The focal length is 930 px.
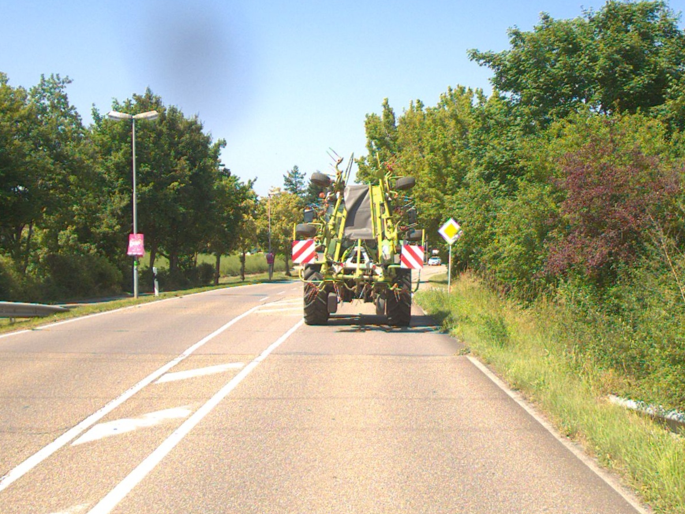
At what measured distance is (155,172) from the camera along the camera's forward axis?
50.5m

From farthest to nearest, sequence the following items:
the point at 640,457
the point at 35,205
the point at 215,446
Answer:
1. the point at 35,205
2. the point at 215,446
3. the point at 640,457

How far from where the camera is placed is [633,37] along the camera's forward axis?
27.0 m

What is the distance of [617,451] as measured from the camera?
681cm

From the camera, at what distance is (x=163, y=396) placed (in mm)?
9989

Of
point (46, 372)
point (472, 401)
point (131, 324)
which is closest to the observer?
point (472, 401)

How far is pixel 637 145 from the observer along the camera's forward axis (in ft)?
61.3

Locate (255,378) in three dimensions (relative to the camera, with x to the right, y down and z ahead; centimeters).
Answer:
(-105, 140, 1129)

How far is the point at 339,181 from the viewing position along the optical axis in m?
18.2

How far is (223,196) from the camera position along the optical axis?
61.9 metres

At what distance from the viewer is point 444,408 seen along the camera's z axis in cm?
914

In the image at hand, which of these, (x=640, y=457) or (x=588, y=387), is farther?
(x=588, y=387)

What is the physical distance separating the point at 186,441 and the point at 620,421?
137 inches

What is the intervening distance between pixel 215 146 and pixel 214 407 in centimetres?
5718

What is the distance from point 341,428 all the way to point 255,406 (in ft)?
5.02

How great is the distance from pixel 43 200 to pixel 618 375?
35.2 meters

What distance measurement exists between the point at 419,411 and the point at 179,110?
48.7 metres

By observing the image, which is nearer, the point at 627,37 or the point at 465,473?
the point at 465,473

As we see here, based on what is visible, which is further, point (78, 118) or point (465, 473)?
point (78, 118)

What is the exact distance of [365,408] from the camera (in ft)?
29.8

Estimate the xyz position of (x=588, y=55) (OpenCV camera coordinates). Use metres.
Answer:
(7.35, -5.71, 27.54)

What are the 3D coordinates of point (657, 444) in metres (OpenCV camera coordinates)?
(2.21, 1.25, 6.49)

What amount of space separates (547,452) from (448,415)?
5.71 feet
